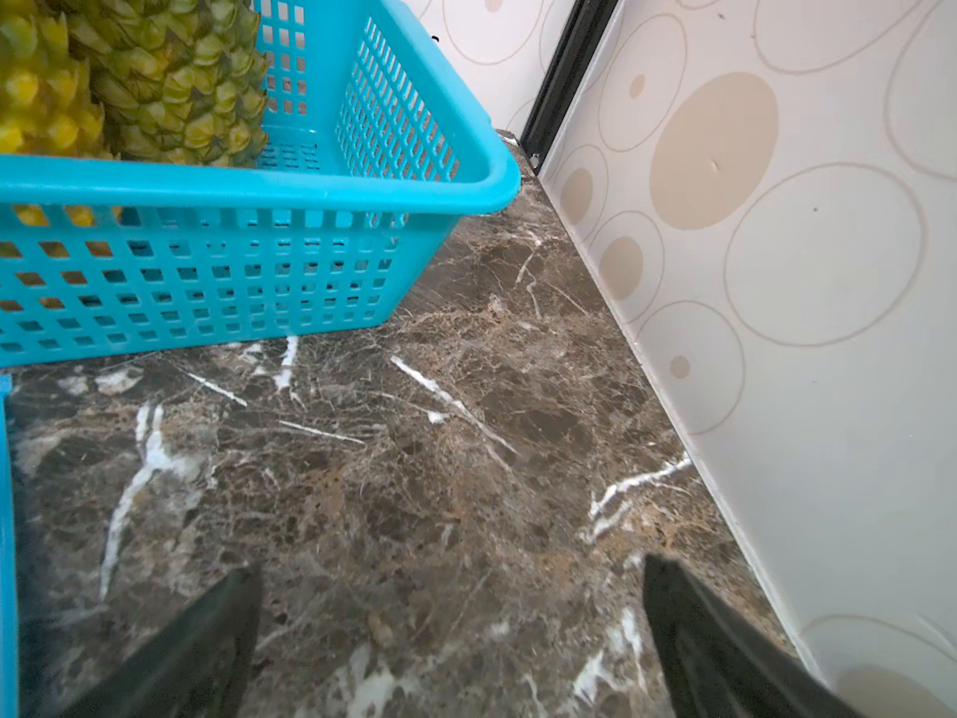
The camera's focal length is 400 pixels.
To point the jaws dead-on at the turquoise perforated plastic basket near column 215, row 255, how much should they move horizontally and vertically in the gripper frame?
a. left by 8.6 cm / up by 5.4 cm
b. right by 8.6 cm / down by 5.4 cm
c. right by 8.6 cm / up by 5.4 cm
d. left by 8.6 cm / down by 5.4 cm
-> a
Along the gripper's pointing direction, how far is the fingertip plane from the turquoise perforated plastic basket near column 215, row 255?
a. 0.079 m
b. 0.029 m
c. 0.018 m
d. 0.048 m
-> a
